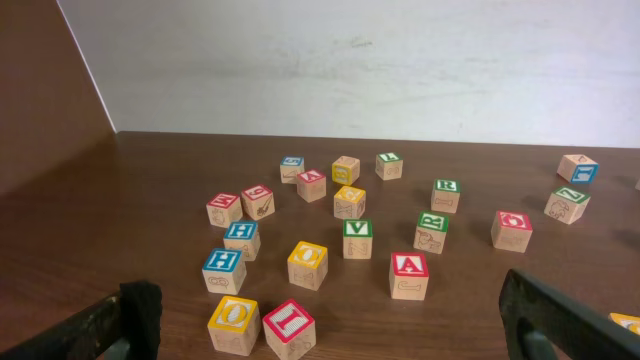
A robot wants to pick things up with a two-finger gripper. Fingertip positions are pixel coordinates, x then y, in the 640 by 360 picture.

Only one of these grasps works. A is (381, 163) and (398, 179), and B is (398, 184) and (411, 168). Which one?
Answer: A

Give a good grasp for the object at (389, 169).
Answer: [[372, 174], [404, 168]]

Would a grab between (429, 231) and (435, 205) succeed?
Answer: No

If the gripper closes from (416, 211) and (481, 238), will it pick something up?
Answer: No

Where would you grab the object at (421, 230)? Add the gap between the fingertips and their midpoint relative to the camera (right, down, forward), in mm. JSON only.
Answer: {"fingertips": [[406, 232], [454, 244]], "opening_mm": 52, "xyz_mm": [122, 64, 361]}

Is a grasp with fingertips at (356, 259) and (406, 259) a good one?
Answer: No

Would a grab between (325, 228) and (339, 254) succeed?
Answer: No

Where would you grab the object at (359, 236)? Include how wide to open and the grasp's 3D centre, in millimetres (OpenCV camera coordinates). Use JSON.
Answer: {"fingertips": [[333, 244], [380, 245]], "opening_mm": 51, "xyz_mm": [40, 70, 356]}

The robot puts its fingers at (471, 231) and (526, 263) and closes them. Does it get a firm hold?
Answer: No

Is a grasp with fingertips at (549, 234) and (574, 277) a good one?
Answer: No

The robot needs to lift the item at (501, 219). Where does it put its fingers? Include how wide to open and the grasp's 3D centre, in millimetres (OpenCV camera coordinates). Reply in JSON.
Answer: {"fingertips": [[482, 233], [534, 241]], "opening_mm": 53, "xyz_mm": [209, 63, 359]}

